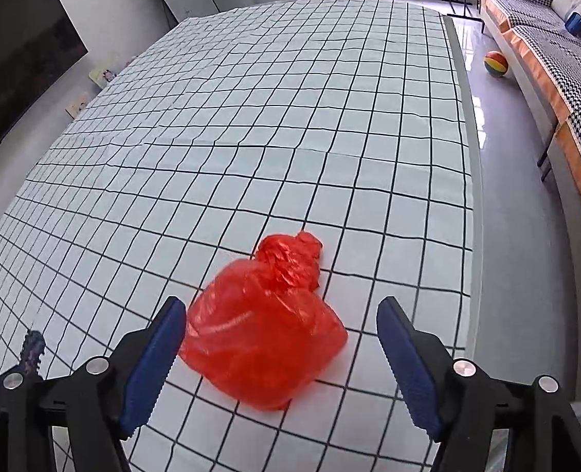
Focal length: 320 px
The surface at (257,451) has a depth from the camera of 0.203 meters.
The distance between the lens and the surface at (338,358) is 0.233 meters.
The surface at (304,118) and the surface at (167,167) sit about 0.197 meters from each other.
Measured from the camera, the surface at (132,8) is 1.353 meters away.
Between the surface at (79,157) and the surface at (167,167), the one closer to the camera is the surface at (167,167).
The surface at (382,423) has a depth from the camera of 0.197 meters.
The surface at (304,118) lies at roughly 0.399 meters from the camera.
